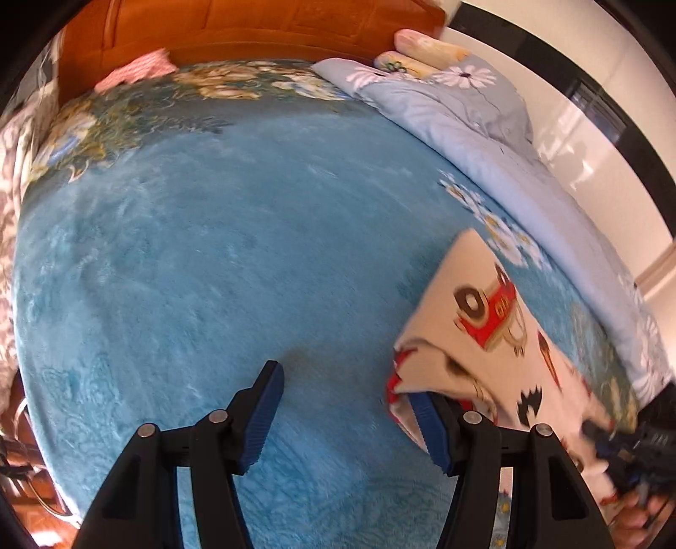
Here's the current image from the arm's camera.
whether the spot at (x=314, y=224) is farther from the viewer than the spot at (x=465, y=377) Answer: yes
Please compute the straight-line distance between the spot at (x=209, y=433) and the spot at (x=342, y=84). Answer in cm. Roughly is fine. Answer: 64
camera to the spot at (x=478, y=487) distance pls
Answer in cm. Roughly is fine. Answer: 4
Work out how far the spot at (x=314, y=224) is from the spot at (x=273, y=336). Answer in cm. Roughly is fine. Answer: 9
